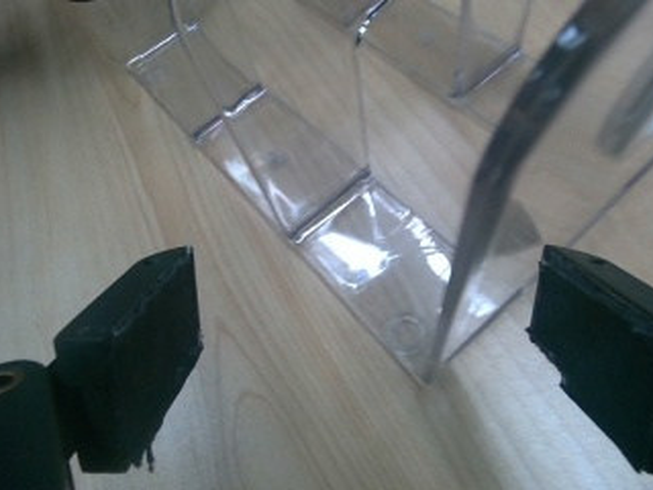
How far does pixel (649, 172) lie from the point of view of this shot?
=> approximately 0.177 meters
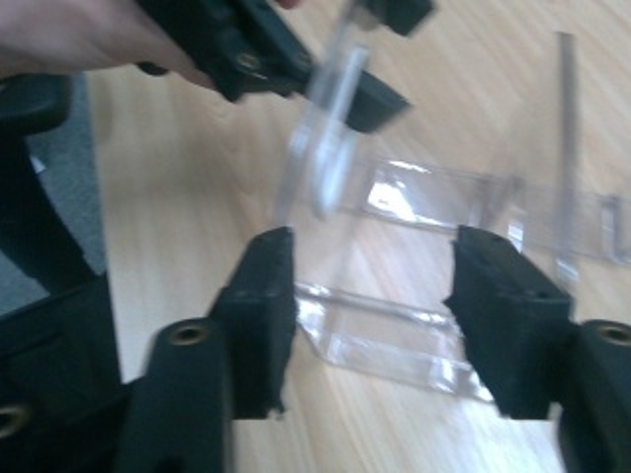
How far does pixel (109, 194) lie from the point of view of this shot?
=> approximately 0.305 meters
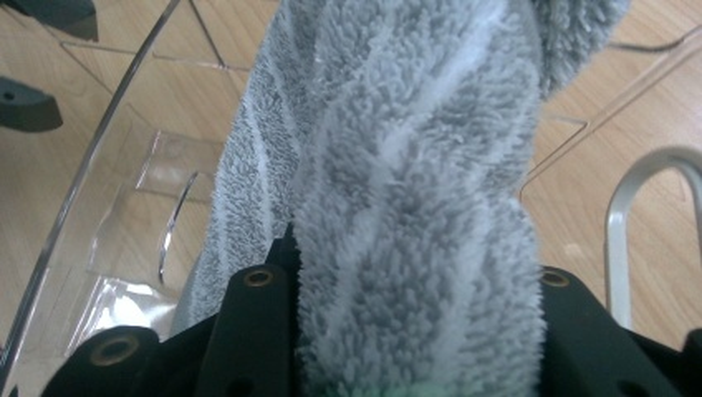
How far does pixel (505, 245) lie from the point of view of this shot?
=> approximately 0.064 meters
